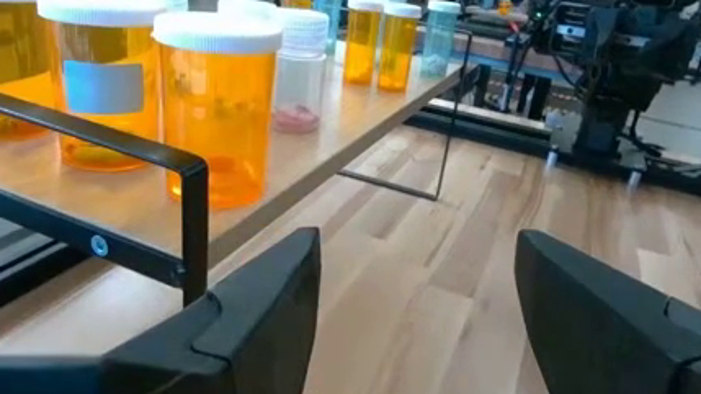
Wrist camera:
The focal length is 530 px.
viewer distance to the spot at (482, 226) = 53 cm
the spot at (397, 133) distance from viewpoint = 77 cm
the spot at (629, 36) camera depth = 59 cm
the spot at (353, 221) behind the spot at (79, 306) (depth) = 15 cm
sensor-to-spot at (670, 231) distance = 57 cm
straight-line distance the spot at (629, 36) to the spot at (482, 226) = 29 cm
